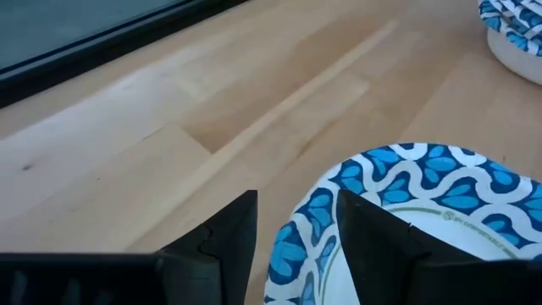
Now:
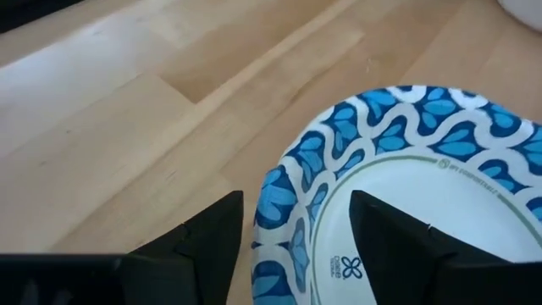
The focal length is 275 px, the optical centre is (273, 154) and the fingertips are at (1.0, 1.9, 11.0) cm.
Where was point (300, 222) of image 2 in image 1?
[309, 275]
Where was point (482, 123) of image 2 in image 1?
[482, 179]
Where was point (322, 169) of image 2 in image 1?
[330, 222]
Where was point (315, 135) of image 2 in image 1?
[324, 193]
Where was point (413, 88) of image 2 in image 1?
[415, 146]
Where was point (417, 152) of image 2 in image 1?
[421, 204]
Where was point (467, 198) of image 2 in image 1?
[473, 251]
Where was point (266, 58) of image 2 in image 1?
[277, 111]
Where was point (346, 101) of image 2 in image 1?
[353, 158]
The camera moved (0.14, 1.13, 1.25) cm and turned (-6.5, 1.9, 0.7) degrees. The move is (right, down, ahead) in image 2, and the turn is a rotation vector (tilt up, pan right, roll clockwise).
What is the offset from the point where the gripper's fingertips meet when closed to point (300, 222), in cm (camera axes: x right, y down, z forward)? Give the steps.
Match in image 1: (309, 275)
Lens distortion: small
With the camera's turn undone = (309, 275) rotated by (6.5, -1.9, -0.7) degrees = (300, 239)
Parallax in y = 239 - 222 = 17 px
Pixels from centre = 239 - 154 = 85 px
Depth = (focal length * move down - pixels from centre * move ahead) / parallax = (275 * 1.13 - 85 * 1.25) / 17 = (310.75 - 106.25) / 17 = 204.5 / 17 = 12.0 cm
Right of the camera = (x - centre x) * depth / focal length = (300 - 273) * 12.0 / 275 = 1.2 cm
Down from the camera = (y - centre y) * depth / focal length = (222 - 154) * 12.0 / 275 = 3.0 cm
From the fingertips = (right, down, depth) - fingertips = (1.2, 3.0, 12.0) - (1.0, 1.9, 11.0) = (0.2, 1.1, 1.0) cm
Between the fingers? maybe
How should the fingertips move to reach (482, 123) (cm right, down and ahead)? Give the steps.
Match in image 1: (482, 179)
Lens distortion: small
With the camera's turn undone = (482, 179) rotated by (6.5, -1.9, -0.7) degrees = (467, 145)
Parallax in y = 145 - 123 = 22 px
Pixels from centre = 145 - 154 = -9 px
Depth = (focal length * move down - pixels from centre * move ahead) / parallax = (275 * 1.13 - (-9) * 1.25) / 22 = (310.75 - (-11.25)) / 22 = 322 / 22 = 14.6 cm
Right of the camera = (x - centre x) * depth / focal length = (482 - 273) * 14.6 / 275 = 11.1 cm
Down from the camera = (y - centre y) * depth / focal length = (123 - 154) * 14.6 / 275 = -1.6 cm
From the fingertips = (right, down, depth) - fingertips = (11.1, -1.6, 14.6) - (1.0, 1.9, 11.0) = (10.1, -3.5, 3.6) cm
Between the fingers? no
